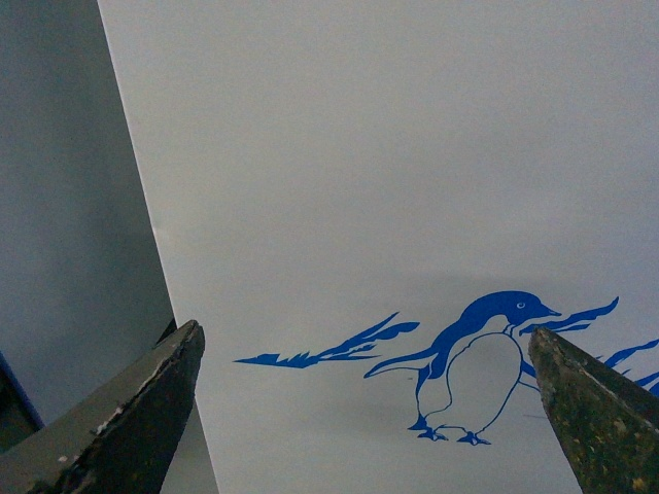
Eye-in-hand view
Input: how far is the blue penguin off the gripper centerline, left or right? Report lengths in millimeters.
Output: right 60 millimetres
